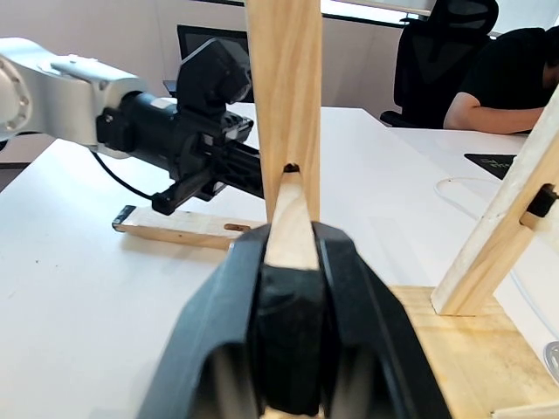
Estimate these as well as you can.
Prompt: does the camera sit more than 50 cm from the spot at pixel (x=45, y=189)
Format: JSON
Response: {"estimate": false}

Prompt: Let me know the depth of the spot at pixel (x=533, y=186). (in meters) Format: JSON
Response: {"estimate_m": 0.157}

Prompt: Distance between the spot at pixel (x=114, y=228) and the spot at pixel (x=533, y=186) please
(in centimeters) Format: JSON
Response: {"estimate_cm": 35.0}

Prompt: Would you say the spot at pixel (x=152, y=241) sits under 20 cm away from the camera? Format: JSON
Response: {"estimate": false}

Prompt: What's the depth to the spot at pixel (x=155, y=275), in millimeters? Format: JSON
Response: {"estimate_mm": 253}

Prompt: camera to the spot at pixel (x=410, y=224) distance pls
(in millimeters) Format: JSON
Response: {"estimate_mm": 362}

